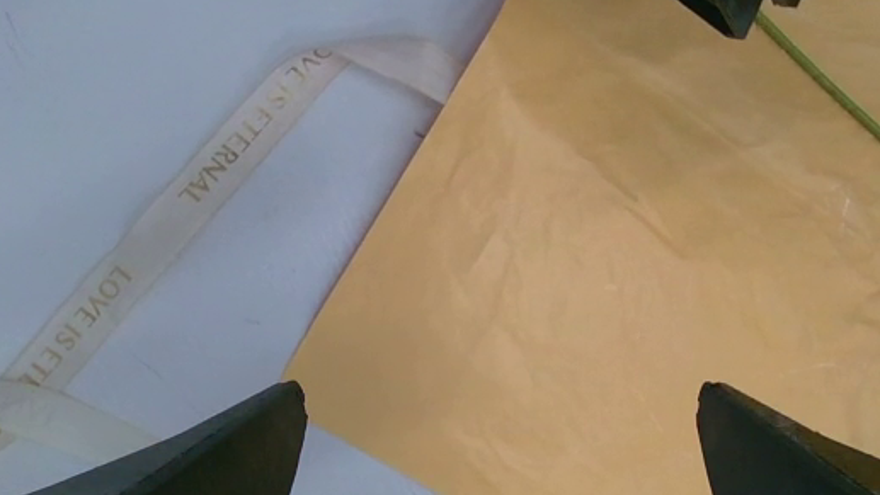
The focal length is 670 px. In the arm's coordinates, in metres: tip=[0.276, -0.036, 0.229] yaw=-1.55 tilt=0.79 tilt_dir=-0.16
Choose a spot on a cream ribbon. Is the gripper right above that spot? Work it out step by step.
Cream ribbon: pixel (22, 405)
Where the gripper would land: (433, 312)
Gap right in the image ≈ -0.200 m
Gap up in the image ≈ -0.043 m
Image right, in the arm's axes = (cos(yaw), sin(yaw)) = (cos(-1.55), sin(-1.55)) = (0.021, -1.000)
Image up, in the arm's axes = (-sin(yaw), cos(yaw)) = (1.000, 0.021)
Move = gap right × image right + gap up × image up = -0.200 × (0.021, -1.000) + (-0.043) × (1.000, 0.021) = (-0.047, 0.199) m
Goal = tip + move = (0.276, -0.036) + (-0.047, 0.199) = (0.229, 0.163) m
Length of the move = √((-0.047)² + 0.199²) = 0.204 m
Lined up (within 0.02 m)? 0.204 ≥ 0.02, so no
